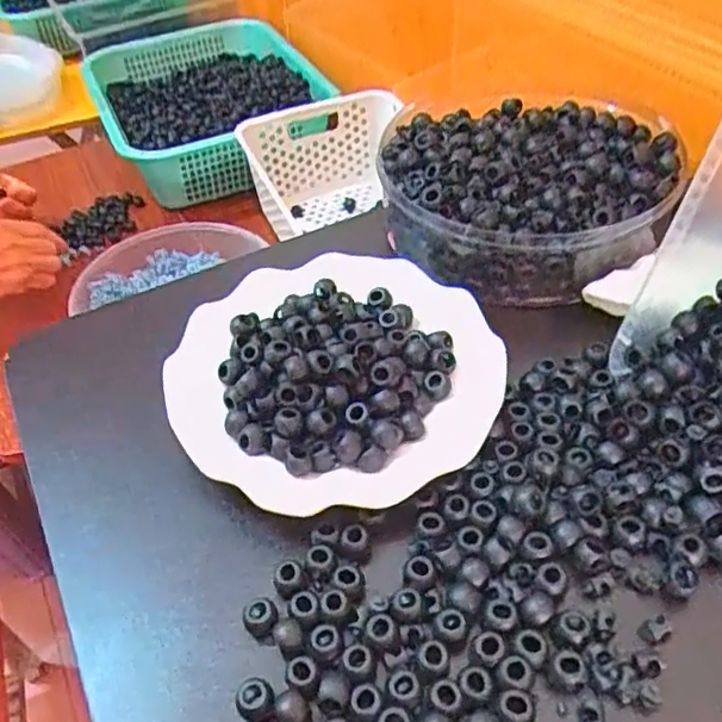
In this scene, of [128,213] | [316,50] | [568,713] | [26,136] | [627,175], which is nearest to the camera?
[568,713]

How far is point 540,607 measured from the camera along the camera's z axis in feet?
0.976

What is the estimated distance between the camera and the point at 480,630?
29.1cm

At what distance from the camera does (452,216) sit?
0.417 m

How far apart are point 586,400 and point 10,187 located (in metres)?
0.871

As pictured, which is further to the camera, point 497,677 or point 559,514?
point 559,514

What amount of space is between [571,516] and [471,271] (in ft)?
0.573

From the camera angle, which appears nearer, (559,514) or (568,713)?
(568,713)

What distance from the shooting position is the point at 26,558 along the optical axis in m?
1.121

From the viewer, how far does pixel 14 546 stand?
1.107 metres

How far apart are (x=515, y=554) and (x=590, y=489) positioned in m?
0.048

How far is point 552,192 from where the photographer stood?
1.409 feet

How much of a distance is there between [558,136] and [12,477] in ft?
3.261

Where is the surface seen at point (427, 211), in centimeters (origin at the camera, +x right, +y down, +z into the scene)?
(4.1, -9.2, 43.1)

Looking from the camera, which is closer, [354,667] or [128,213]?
[354,667]

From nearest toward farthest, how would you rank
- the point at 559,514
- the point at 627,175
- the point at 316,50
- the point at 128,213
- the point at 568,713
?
the point at 568,713 → the point at 559,514 → the point at 627,175 → the point at 128,213 → the point at 316,50

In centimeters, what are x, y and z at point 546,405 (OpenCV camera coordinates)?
(10.0, 2.4, 37.6)

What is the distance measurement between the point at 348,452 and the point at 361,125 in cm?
64.7

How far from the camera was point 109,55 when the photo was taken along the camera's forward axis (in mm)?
1096

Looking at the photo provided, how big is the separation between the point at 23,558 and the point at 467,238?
1.019 m

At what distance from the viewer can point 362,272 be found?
45.8 cm

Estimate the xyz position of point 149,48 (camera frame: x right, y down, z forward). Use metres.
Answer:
(-0.349, -0.515, 1.138)

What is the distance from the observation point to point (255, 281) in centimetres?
44.9
